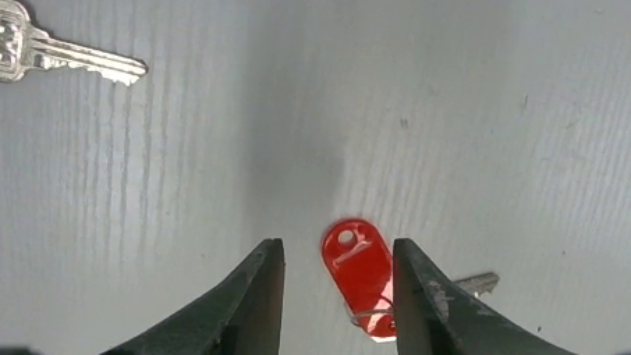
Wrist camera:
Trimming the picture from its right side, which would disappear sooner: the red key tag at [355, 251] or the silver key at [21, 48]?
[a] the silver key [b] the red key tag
[b]
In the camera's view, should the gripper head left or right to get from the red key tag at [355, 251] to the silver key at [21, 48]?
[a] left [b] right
[a]
